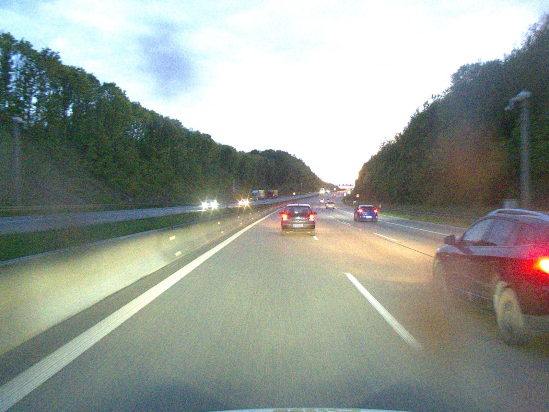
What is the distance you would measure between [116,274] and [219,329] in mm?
3460

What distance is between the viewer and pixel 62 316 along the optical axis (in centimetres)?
697

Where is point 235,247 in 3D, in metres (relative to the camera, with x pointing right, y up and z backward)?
(-1.32, -1.33, -18.71)

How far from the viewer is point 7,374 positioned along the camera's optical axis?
489cm

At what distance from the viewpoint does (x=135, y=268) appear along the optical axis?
1066 cm

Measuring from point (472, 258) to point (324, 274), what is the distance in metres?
4.85

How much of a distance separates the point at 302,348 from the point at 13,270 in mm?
3231

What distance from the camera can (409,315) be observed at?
7.72m

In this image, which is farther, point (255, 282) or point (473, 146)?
point (473, 146)

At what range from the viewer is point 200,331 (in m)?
6.55

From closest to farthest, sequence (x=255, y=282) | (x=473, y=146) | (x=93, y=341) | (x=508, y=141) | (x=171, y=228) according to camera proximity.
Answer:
(x=93, y=341) → (x=255, y=282) → (x=171, y=228) → (x=508, y=141) → (x=473, y=146)

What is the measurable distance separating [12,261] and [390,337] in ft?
14.1

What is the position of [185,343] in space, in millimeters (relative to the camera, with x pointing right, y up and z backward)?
(-956, -1407, -5970)

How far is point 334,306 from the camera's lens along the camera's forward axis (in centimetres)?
825

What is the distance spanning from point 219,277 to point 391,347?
19.0 feet

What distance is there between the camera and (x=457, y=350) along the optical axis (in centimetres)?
575

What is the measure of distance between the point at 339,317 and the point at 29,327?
3.80 m

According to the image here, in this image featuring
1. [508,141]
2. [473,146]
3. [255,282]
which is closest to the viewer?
[255,282]

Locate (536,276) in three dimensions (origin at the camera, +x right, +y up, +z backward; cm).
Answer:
(267, -69, -560)

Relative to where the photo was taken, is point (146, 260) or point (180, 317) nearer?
point (180, 317)

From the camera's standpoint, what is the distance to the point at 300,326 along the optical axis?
6901 mm

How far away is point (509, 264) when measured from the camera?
631 centimetres

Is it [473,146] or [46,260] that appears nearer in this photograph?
[46,260]
